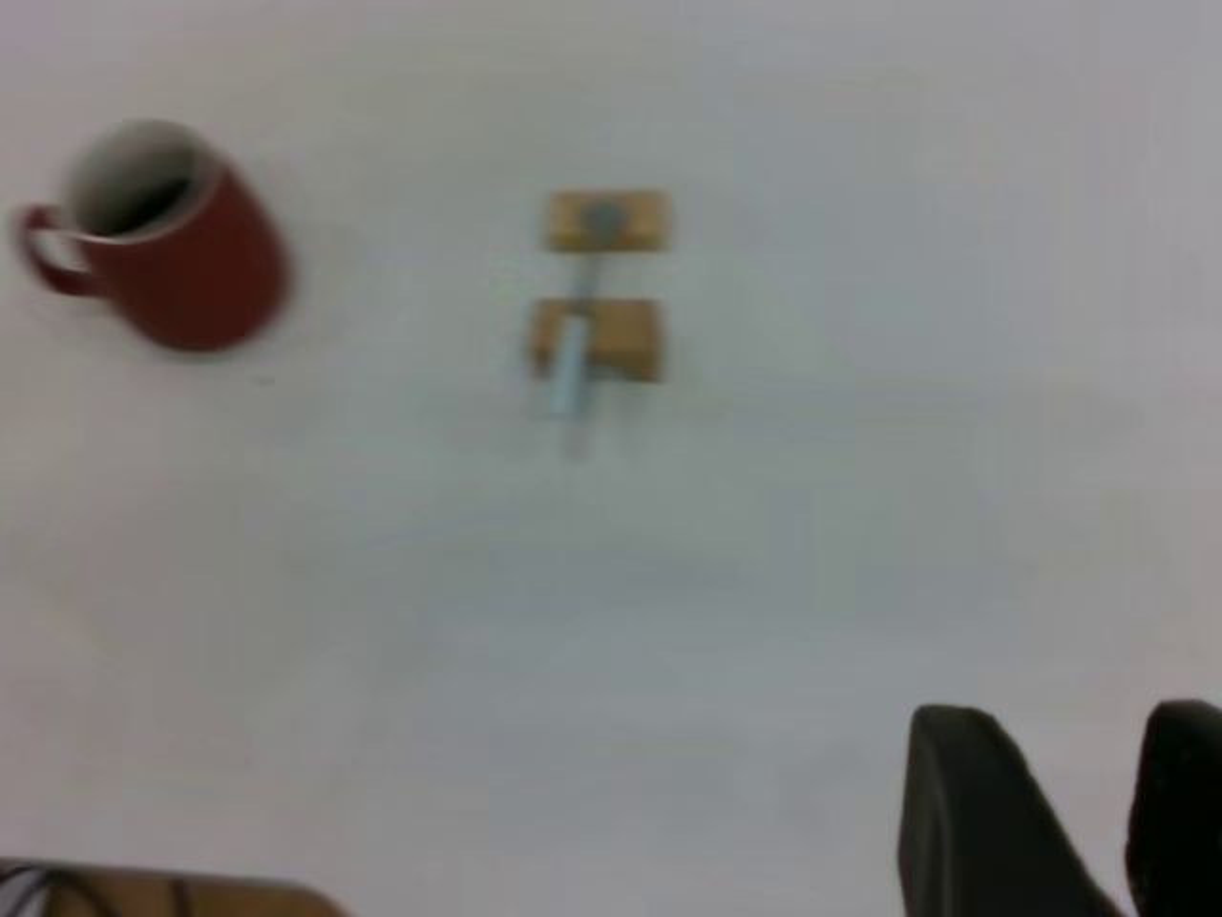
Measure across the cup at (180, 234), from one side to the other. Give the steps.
Real size ~ 8.8 cm
Opposite edges: (108, 301), (241, 178)
Size in the image = sqrt((241 - 108)**2 + (301 - 178)**2) = 181 px
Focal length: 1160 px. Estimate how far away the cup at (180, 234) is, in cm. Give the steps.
Distance from the camera = focal length * real size / size in the image = 1160 * 8.8 / 181 = 56.4 cm
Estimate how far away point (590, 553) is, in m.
0.525
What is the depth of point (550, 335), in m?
0.548
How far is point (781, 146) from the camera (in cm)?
63.1
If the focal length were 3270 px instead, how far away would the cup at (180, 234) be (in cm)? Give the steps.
Distance from the camera = focal length * real size / size in the image = 3270 * 8.8 / 181 = 159.0 cm
